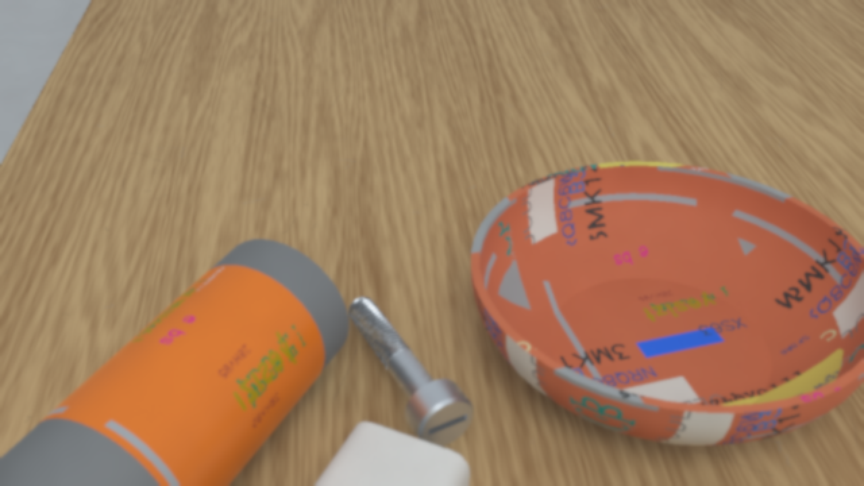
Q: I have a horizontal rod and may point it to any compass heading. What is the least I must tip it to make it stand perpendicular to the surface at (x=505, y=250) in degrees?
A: 28
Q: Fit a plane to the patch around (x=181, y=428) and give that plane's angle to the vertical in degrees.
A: 45
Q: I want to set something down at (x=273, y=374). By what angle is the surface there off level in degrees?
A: 67
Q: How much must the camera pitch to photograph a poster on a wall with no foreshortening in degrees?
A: 36
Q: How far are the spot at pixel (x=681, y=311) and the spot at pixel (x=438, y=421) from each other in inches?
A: 4.1
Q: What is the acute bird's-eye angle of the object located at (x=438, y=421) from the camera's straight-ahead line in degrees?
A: 28
